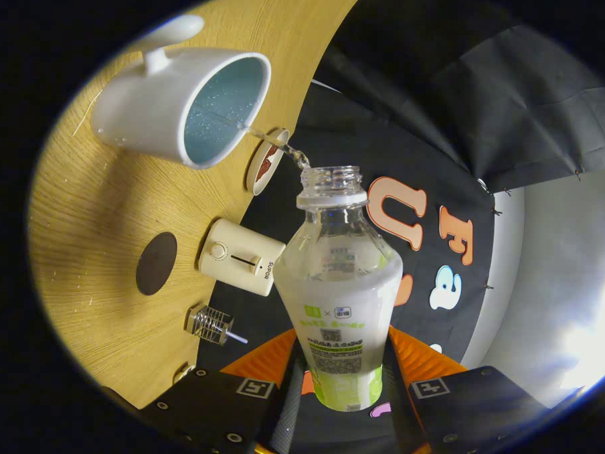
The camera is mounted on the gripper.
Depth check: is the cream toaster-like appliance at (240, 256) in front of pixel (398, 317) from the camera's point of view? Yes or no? Yes
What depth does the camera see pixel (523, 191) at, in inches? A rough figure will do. 73 inches
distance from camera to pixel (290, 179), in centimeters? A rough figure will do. 74 centimeters
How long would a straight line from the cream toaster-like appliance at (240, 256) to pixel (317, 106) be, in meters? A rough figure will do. 0.82 meters
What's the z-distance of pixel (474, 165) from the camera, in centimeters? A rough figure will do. 102 centimeters
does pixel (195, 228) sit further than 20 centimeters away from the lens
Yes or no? Yes
